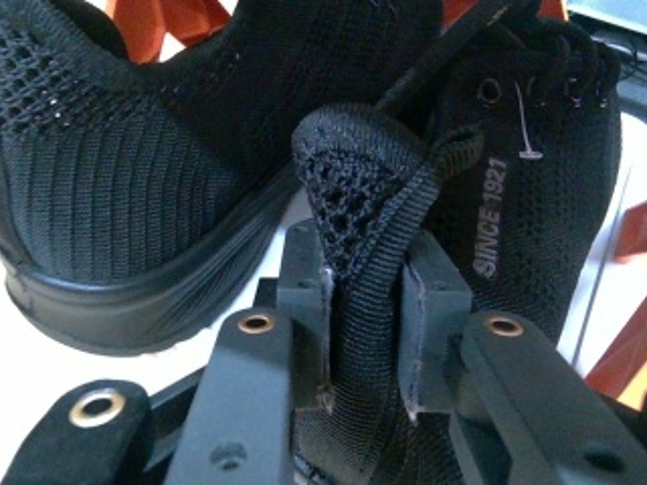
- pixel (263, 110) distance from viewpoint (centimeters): 14.9
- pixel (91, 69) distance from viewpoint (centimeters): 10.5
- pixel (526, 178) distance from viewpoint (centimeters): 12.3
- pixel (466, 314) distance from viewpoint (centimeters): 7.6
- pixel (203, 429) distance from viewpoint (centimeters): 5.2
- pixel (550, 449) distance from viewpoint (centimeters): 4.8
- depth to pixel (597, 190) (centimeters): 13.4
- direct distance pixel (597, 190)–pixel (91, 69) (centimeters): 14.5
